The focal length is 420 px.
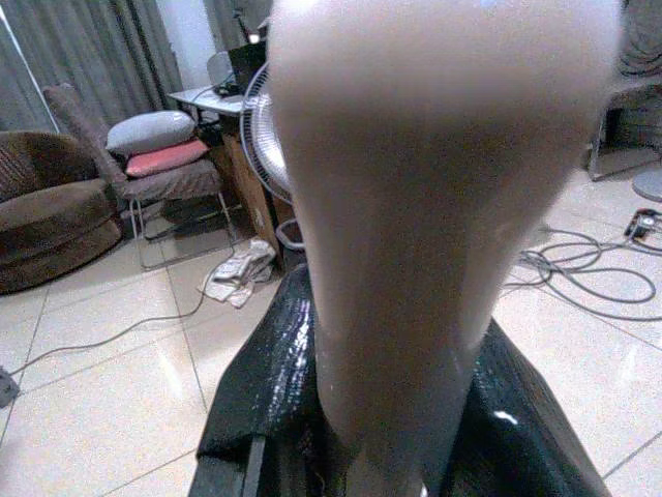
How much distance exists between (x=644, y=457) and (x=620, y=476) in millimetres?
71

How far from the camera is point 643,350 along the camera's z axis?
993 mm

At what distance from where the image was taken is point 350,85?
0.052 m

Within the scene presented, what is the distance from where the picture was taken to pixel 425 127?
53mm

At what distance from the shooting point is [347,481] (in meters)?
0.065

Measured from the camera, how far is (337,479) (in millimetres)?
65

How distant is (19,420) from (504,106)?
4.930ft

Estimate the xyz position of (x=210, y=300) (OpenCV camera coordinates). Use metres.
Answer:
(-0.445, 0.186, 1.502)

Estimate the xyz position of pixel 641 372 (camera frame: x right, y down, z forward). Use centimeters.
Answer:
(70.8, 28.3, 94.8)

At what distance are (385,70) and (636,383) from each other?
1151mm

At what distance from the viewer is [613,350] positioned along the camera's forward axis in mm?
1008

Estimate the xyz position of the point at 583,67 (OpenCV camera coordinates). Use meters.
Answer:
(0.033, -0.024, 0.054)

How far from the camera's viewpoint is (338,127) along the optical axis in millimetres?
54

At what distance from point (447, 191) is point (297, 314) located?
2.9cm

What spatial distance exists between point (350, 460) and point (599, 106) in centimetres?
6.2

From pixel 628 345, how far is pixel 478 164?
1.217 m

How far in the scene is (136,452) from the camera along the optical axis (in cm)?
99.3

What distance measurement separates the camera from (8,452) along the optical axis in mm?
1060
